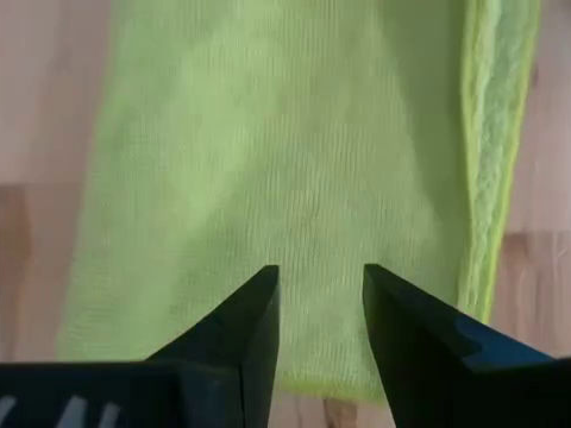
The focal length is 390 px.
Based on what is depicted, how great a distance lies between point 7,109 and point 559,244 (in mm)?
202

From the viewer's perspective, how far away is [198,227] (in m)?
0.137

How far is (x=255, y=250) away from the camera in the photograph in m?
0.137

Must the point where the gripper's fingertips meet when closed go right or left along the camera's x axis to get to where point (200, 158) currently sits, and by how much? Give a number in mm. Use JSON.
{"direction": "left", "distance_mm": 41}

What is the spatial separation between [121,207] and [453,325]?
0.113 meters

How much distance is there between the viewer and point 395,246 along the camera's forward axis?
5.41 inches

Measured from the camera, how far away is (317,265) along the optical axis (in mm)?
138

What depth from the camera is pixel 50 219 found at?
13.6 centimetres

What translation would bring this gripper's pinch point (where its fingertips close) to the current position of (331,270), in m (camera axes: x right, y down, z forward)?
(0.005, 0.001, 0.029)

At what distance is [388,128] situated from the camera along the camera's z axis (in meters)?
0.135

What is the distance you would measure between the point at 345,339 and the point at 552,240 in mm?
83

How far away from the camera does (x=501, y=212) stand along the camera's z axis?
136 mm

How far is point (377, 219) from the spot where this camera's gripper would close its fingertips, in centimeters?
3.9

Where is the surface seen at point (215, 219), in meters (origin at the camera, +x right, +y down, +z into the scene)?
(-0.024, 0.002, 0.137)

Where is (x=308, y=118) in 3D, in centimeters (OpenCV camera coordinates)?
(0.8, -3.3, 13.5)

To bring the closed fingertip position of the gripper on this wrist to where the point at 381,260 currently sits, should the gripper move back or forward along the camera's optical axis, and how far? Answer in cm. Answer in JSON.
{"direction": "forward", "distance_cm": 2.9}

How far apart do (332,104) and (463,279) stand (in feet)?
0.255

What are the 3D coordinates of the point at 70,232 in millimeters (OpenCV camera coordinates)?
(-76, 7, 137)

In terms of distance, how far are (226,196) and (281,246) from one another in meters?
0.026

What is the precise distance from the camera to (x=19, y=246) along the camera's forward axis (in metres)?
0.137

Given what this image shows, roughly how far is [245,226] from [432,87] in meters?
0.082

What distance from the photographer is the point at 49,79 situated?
13.4cm
